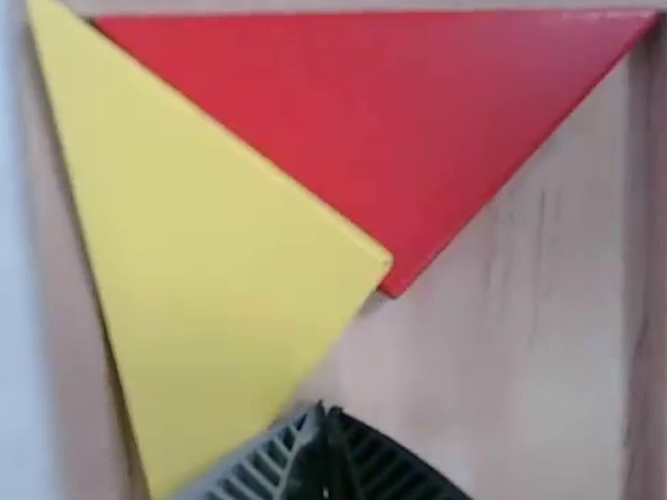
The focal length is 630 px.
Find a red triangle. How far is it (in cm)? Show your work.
Pixel: (390, 119)
Endpoints: (377, 13), (381, 292)
Size in pixels = √((381 − 377)² + (292 − 13)²) = 279 px
Physical size ≈ 4.9 cm
Distance = focal length × physical size ÷ size in pixels = 630 × 4.9 ÷ 279 = 11.1 cm
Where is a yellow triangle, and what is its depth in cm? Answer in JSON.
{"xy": [210, 272], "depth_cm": 11.2}
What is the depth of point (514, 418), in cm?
12.6
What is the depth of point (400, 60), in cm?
11.1
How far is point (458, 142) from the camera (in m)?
0.113
